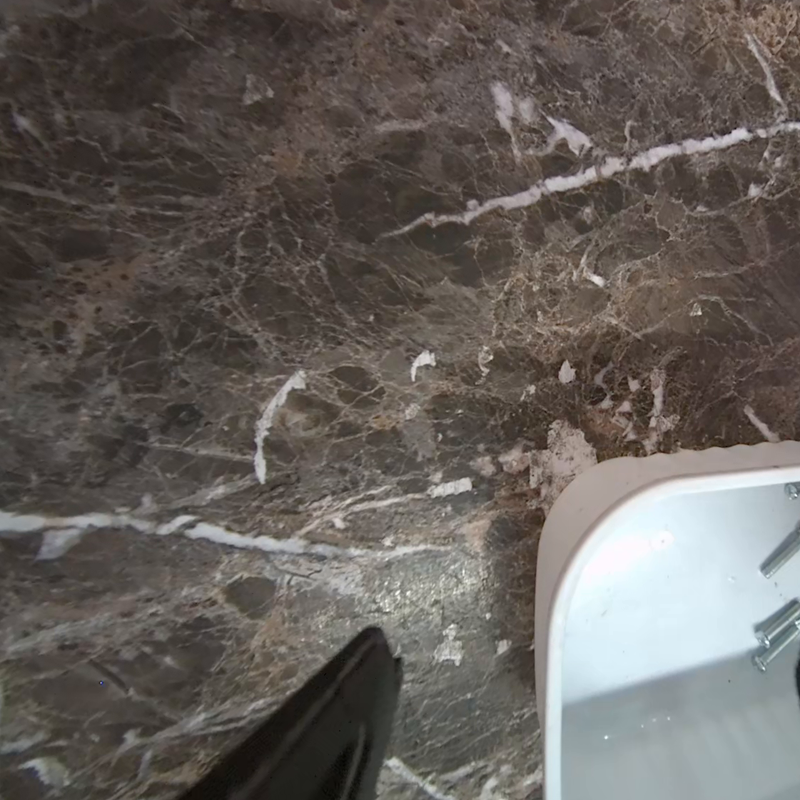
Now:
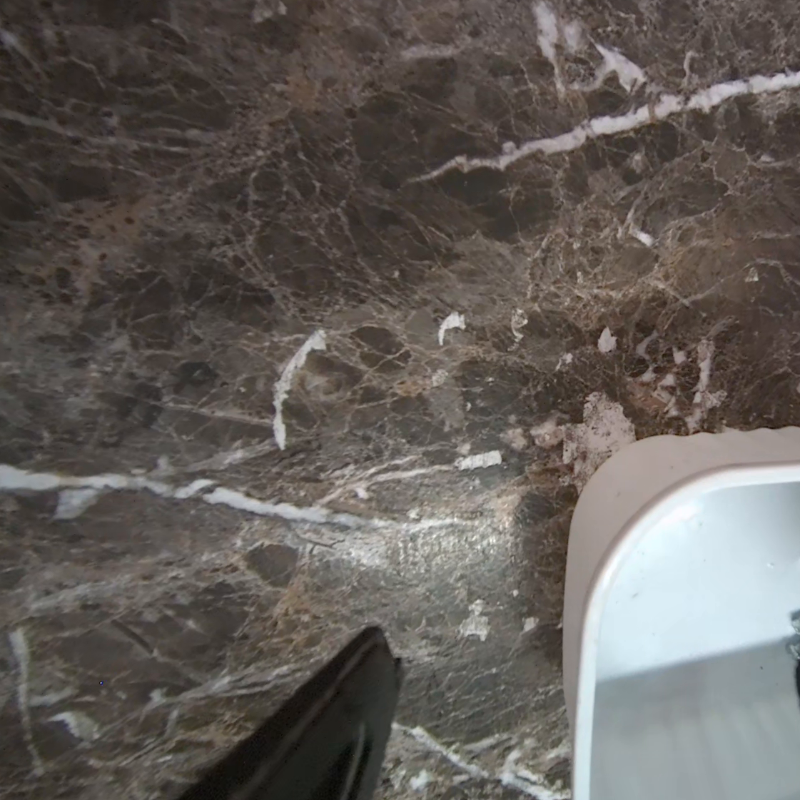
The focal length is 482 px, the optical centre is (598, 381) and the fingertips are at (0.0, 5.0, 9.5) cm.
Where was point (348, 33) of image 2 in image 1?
[328, 112]
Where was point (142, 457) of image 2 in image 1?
[126, 496]
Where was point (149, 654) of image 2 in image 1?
[125, 693]
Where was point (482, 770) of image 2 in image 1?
out of view
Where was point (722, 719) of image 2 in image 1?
[692, 734]
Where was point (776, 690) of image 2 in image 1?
[744, 703]
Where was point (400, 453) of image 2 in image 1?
[375, 483]
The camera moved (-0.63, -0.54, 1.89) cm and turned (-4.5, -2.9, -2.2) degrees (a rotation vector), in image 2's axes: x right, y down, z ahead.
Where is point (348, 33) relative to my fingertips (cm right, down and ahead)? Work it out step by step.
Match in image 1: (328, 112)
Lens distortion: small
With the camera's turn undone = (328, 112) rotated by (4.5, 2.9, 2.2) degrees = (358, 58)
Disparity in y = 58 - 33 = 25 px
Pixels from centre = 58 - 381 = -323 px
Depth = (focal length * move down - pixels from centre * move ahead) / disparity = (482 * (-0.54) - (-323) * 1.89) / 25 = (-260.28 - (-610.47)) / 25 = 350.19 / 25 = 14.0 cm
Right of the camera ≈ -7.3 cm
Down from the camera ≈ -9.5 cm
Offset = (right, down, depth) - fingertips = (-7.3, -9.5, 14.0) - (0.0, 5.0, 9.5) = (-7.3, -14.5, 4.5) cm
Would the fingertips close on that exact spot? no
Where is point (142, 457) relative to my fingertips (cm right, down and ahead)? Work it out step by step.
Match in image 1: (126, 496)
Lens distortion: small
With the camera's turn undone = (126, 496) rotated by (4.5, 2.9, 2.2) degrees = (174, 436)
Disparity in x = 174 - 142 = 32 px
Pixels from centre = 174 - 598 = -424 px
Depth = (focal length * move right - pixels from centre * move ahead) / disparity = (482 * (-0.63) - (-424) * 1.89) / 32 = (-303.66 - (-801.36)) / 32 = 497.7 / 32 = 15.6 cm
Right of the camera = (x - centre x) * depth / focal length = (142 - 598) * 15.6 / 482 = -14.8 cm
Down from the camera = (y - centre y) * depth / focal length = (457 - 381) * 15.6 / 482 = 2.5 cm
Offset = (right, down, depth) - fingertips = (-14.8, 2.5, 15.6) - (0.0, 5.0, 9.5) = (-14.8, -2.5, 6.1) cm
Would the fingertips close on that exact spot? no
